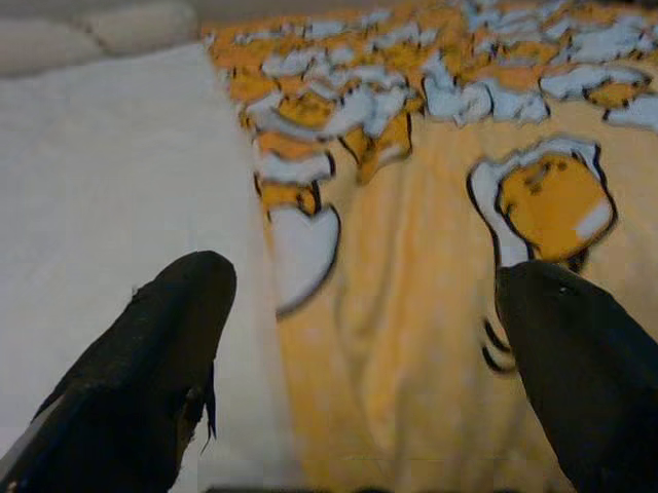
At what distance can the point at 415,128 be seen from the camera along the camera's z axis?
0.50 m

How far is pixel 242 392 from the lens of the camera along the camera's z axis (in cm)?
30.3

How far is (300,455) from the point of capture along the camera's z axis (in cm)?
29.2

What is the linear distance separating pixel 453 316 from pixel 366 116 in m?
0.32

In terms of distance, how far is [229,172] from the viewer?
52.8 centimetres

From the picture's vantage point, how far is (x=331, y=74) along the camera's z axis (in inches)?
30.01

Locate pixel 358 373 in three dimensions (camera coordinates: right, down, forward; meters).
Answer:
(0.018, 0.092, 0.304)

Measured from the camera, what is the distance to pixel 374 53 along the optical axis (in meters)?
0.84

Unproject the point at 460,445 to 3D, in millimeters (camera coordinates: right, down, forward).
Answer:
(90, 142, 299)

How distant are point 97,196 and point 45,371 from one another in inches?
10.44

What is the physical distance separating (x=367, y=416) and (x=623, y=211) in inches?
11.22

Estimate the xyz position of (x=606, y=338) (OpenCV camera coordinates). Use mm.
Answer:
(44, 15, 67)

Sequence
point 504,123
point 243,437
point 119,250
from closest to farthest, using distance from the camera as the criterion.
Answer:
point 243,437 → point 119,250 → point 504,123

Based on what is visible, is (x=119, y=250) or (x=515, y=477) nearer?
(x=515, y=477)

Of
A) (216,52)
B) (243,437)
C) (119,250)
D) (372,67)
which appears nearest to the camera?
(243,437)

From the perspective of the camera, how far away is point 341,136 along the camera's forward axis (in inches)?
19.68

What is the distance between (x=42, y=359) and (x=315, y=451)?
22.1cm

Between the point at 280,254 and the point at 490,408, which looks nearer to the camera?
the point at 490,408

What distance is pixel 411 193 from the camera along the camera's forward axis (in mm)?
391

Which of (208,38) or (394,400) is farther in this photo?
(208,38)

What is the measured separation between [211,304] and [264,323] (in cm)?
25.7

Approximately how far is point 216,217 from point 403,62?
507 millimetres

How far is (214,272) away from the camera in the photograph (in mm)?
91
